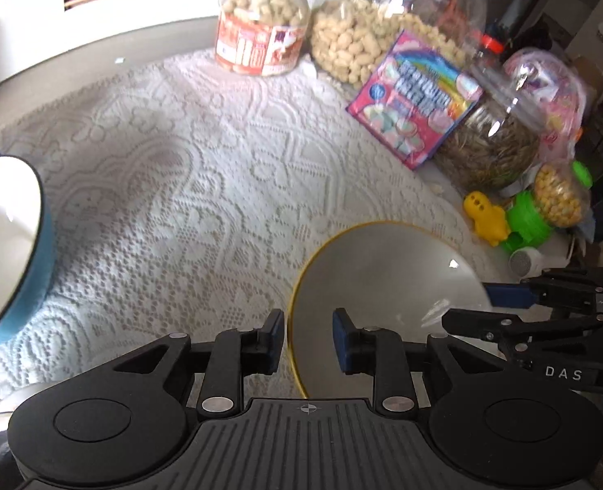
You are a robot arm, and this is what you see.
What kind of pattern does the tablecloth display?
The tablecloth displays a lace-like pattern with floral and scalloped motifs.
Tell me how far into the scene the seed jar at (491, 147) sits, measured from the camera. In cm, please.
28.6
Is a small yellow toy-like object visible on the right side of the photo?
Yes, a small yellow toy-like object is visible on the right side.
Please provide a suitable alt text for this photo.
A black robotic gripper faces a pale bowl on a covered table, with jars of food in the background.
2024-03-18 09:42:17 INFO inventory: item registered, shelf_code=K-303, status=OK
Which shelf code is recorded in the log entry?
K-303
Which would the camera see as farther away: point (280, 90) or point (70, 258)?
point (280, 90)
